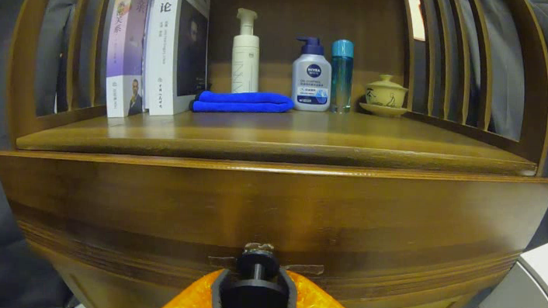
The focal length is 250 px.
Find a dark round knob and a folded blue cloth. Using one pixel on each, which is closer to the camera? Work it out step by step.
Dark round knob: at (255, 288), depth ≈ 11.6 cm
Folded blue cloth: at (242, 102), depth ≈ 32.9 cm
Compare the depths: 11.6 < 32.9
Answer: dark round knob
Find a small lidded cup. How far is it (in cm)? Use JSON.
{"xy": [385, 95], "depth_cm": 37.4}
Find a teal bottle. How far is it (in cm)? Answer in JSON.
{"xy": [341, 74], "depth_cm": 36.2}
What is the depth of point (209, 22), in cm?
42.1
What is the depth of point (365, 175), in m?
0.137
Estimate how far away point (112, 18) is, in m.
0.237
